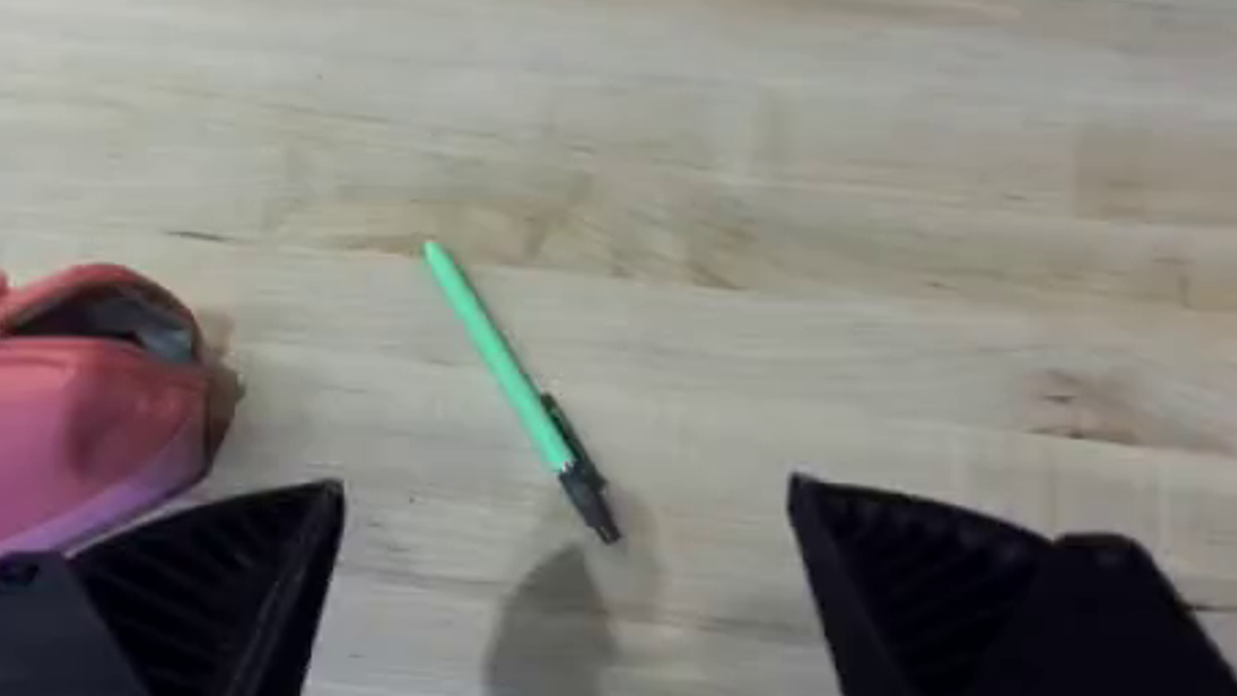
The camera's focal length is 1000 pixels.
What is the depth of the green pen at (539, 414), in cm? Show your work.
True size ≈ 14.2 cm
Opposite edges: (437, 244), (615, 539)
Apparent size = √((615 − 437)² + (539 − 244)²) = 345 px
Depth = focal length × true size / apparent size = 1000 × 14.2 / 345 = 41.2 cm
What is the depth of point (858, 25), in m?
0.426
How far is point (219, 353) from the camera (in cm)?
42.3
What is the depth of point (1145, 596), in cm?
12.9
